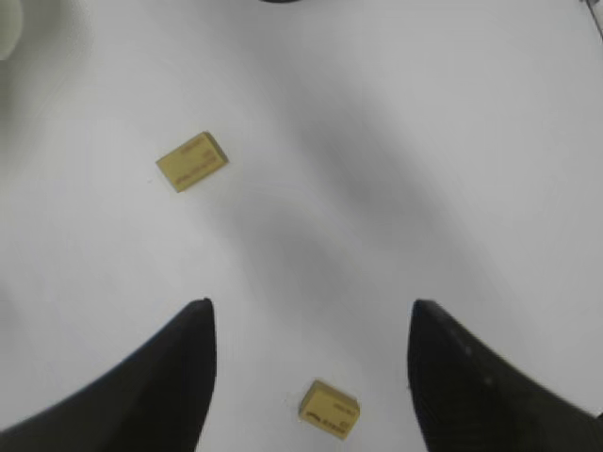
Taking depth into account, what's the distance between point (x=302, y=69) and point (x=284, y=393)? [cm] 19.7 centimeters
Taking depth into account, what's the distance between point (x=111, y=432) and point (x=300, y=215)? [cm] 21.6 centimeters
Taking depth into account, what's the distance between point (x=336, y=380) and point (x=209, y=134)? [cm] 17.1 centimeters
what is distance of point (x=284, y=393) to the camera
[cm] 29.1 centimeters
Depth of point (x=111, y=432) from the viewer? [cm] 6.5 centimeters
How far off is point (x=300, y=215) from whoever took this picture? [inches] 10.9 inches
